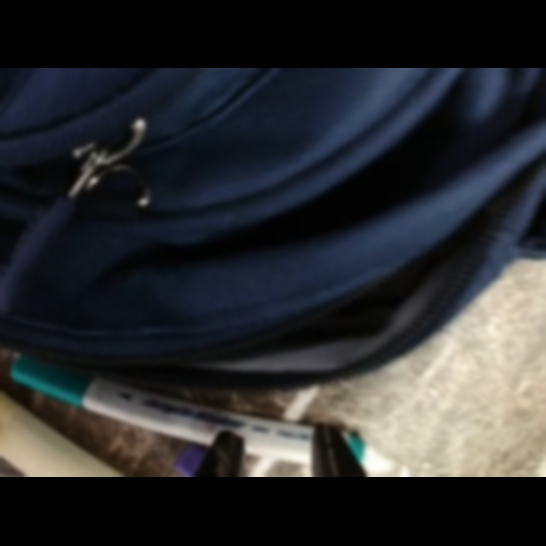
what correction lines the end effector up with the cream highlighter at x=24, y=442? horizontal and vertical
Needs 8.9 cm left and 3.8 cm down to point at the cream highlighter at x=24, y=442.
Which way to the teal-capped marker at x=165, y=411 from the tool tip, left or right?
That's left.
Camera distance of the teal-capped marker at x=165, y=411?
13.2 cm, roughly.
